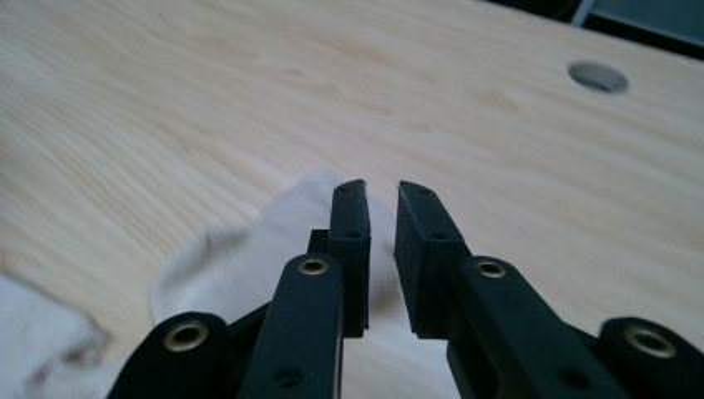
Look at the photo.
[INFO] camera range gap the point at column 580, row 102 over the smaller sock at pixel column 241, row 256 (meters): 0.098
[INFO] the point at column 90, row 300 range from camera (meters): 0.173
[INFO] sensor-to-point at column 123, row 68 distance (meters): 0.298
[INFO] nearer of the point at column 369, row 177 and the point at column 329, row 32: point at column 369, row 177
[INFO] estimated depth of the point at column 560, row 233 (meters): 0.207
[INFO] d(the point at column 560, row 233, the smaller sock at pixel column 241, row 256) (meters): 0.179
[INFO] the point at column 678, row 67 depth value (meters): 0.326
